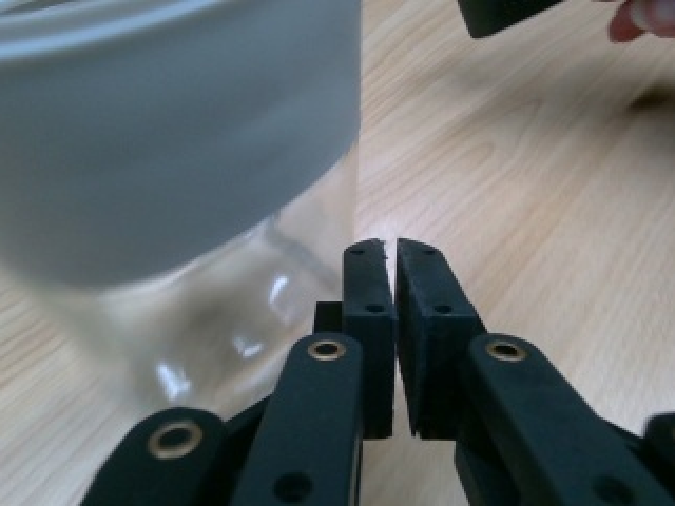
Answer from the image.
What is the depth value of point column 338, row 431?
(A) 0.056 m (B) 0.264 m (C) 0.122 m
(A)
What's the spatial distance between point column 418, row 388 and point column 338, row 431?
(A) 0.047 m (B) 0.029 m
(B)
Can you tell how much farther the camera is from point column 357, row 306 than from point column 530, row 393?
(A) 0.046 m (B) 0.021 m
(B)
